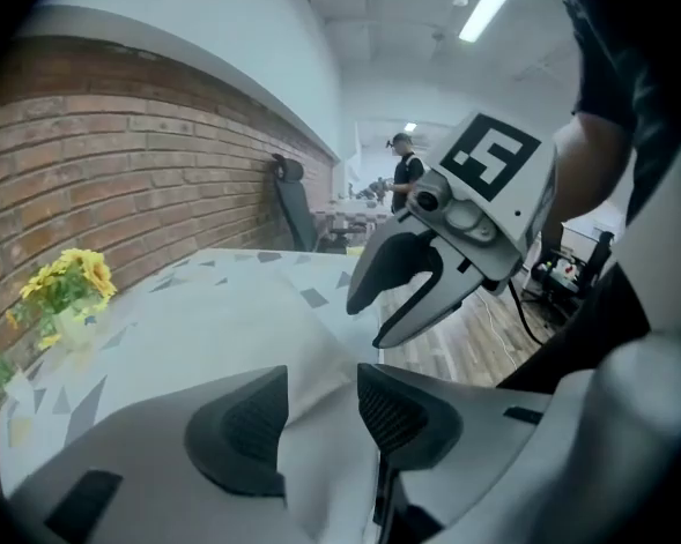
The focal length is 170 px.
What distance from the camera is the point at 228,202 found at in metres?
0.643

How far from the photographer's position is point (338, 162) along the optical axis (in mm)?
2492

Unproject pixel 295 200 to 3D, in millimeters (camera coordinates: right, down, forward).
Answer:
(-267, -439, 995)

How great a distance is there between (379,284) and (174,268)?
1.914ft

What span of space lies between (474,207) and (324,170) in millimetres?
2388

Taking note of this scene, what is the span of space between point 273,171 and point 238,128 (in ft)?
1.195

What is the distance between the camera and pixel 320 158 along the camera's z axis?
1.901 metres

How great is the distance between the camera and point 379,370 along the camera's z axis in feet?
0.274

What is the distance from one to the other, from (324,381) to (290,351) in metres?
0.055

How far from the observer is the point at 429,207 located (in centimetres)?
12.3

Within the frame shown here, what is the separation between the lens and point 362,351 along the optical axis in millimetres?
190

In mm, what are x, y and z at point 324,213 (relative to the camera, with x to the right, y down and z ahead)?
(-137, -518, 1481)

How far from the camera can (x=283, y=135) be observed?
1.003 metres

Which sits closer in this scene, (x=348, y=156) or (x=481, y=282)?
(x=481, y=282)

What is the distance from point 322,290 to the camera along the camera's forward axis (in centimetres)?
30.8

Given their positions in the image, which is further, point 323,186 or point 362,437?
point 323,186

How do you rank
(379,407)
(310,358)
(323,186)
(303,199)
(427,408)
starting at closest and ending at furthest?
(427,408) → (379,407) → (310,358) → (303,199) → (323,186)

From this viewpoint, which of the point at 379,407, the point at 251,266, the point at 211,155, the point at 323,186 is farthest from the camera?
the point at 323,186

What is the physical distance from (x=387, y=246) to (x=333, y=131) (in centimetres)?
233.2

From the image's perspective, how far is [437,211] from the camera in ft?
0.395

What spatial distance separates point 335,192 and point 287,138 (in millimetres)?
1730

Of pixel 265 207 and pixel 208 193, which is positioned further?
pixel 265 207

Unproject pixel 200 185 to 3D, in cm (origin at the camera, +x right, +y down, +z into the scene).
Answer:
(-49.9, -32.6, 48.5)
